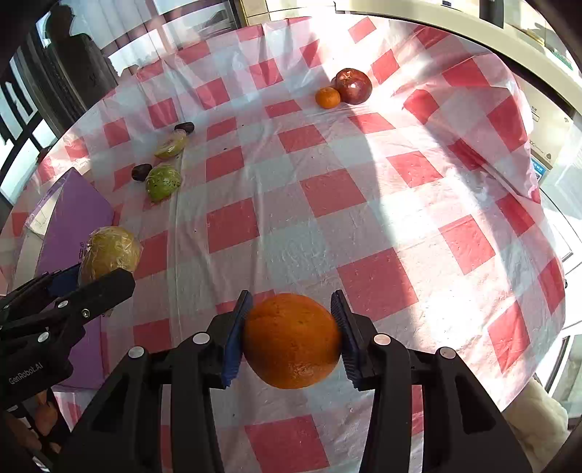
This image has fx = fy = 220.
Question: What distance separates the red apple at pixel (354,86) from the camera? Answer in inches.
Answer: 11.2 inches

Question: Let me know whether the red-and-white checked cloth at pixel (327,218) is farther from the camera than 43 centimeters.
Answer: nope

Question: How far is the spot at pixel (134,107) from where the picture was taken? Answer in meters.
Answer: 0.295 meters

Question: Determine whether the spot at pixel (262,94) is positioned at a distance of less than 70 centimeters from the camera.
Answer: yep

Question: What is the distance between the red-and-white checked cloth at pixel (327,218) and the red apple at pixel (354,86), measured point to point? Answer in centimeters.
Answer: 24.4 centimeters

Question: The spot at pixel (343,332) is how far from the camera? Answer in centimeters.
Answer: 8.9 centimeters

